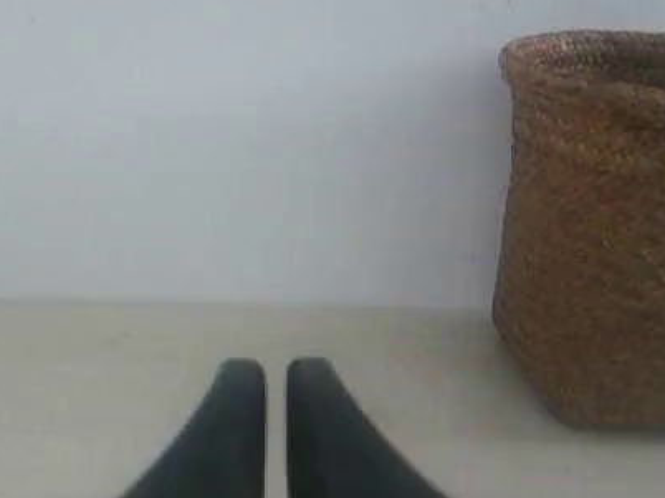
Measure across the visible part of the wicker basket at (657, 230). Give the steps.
True size ≈ 30.1 cm
Opposite edges: (649, 430), (660, 33)
Apparent size = √((660 - 649)² + (430 - 33)²) = 397 px
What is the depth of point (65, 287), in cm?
70.7
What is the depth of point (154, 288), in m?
0.71
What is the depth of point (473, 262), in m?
0.70
